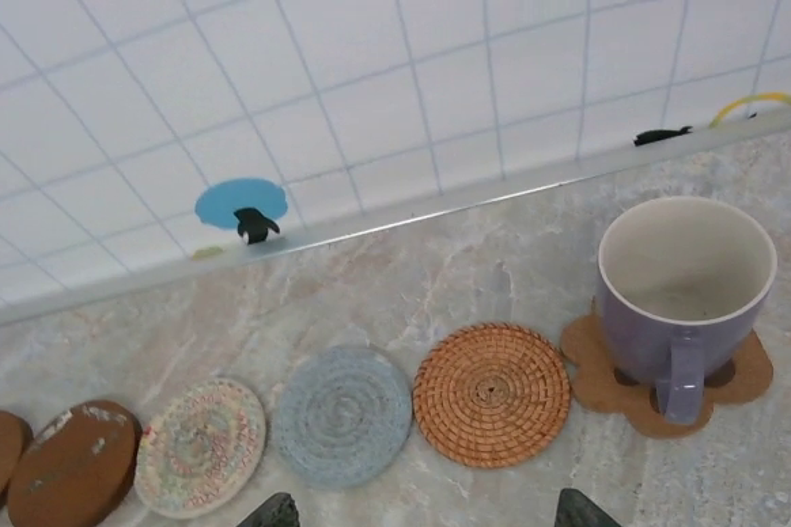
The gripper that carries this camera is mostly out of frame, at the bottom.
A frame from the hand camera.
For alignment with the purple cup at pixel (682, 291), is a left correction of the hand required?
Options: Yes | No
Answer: No
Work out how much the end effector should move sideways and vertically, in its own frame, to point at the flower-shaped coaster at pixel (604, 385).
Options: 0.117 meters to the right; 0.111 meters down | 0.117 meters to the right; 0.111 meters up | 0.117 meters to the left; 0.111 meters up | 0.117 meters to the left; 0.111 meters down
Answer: 0.117 meters to the right; 0.111 meters down
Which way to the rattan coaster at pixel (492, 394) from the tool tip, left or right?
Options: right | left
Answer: right
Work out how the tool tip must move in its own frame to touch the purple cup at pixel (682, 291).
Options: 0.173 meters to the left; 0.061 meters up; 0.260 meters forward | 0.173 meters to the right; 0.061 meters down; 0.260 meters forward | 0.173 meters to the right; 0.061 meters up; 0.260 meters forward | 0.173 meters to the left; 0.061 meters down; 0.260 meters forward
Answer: 0.173 meters to the right; 0.061 meters down; 0.260 meters forward
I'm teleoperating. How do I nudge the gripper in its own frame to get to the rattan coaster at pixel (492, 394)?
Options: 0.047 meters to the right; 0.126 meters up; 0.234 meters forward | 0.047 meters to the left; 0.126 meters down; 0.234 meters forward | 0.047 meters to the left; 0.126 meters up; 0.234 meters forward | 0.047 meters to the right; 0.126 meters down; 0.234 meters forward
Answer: 0.047 meters to the right; 0.126 meters down; 0.234 meters forward
